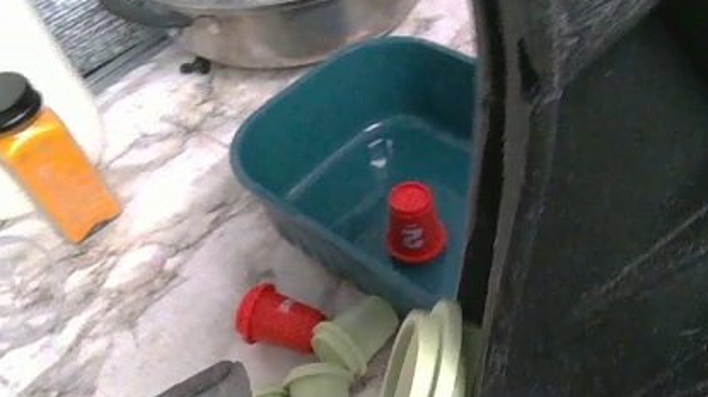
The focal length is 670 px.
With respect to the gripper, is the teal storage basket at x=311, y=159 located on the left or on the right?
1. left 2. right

1. left

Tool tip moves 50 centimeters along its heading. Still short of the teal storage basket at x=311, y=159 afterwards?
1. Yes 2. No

2. No

